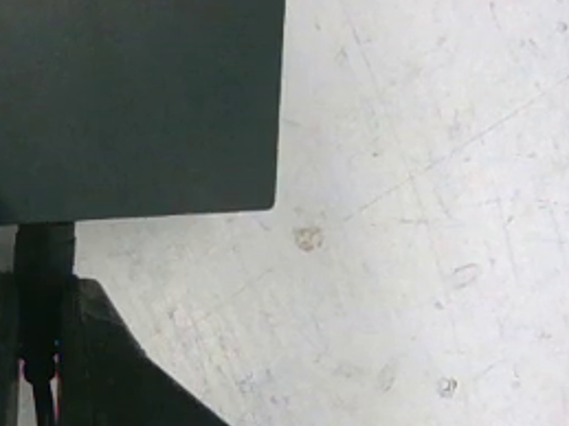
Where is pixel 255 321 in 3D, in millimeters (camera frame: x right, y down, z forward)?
(-5, 18, 167)

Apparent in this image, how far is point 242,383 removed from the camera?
0.553 feet

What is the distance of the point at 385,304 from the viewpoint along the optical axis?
7.00 inches

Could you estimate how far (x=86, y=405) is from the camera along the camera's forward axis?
3.63 inches

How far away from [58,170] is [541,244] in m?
0.103

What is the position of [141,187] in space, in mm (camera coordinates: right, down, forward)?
(-19, -3, 126)

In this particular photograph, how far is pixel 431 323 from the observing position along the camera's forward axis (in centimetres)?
18.3

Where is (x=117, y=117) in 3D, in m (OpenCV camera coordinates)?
(-0.021, -0.012, 0.121)

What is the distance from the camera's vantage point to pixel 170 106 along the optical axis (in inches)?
4.90

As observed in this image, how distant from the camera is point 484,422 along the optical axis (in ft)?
0.639

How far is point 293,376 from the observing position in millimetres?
173

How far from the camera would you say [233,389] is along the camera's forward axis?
0.551 feet

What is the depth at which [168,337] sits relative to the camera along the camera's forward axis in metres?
0.160

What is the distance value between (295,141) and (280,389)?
0.044 m
